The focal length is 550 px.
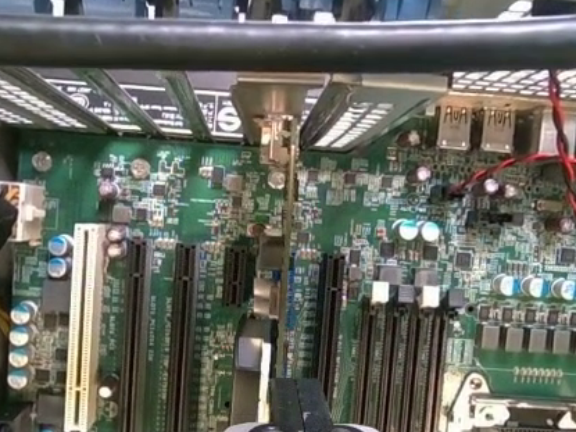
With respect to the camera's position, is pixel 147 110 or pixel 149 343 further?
pixel 149 343

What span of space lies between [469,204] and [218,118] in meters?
0.113

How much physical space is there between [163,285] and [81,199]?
0.051 meters

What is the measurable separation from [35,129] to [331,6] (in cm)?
15.9

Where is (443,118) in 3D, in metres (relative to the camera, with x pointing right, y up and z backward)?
(0.061, 0.038, -0.224)

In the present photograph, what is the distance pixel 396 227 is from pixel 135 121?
0.114 metres

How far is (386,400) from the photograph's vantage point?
9.24 inches

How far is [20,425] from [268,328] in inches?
4.88

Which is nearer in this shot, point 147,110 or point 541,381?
point 147,110

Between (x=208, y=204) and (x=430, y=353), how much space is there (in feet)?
0.377

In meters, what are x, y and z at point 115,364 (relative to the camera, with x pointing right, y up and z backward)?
(-0.074, -0.064, -0.228)

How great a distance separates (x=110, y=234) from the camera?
0.720ft

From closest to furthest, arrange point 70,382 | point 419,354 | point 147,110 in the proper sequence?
1. point 147,110
2. point 70,382
3. point 419,354

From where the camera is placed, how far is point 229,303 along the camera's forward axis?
0.226m

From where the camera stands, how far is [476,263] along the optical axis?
0.241m

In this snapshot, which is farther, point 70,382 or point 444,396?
point 444,396

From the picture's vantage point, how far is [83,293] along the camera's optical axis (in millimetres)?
218

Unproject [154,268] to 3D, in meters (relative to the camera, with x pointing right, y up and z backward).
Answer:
(-0.057, -0.023, -0.231)

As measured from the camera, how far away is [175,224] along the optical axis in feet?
0.762

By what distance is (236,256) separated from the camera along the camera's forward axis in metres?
0.228

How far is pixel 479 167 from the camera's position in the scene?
0.242 meters

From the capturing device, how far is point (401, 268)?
0.239 m

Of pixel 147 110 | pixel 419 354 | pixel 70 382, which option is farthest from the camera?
pixel 419 354
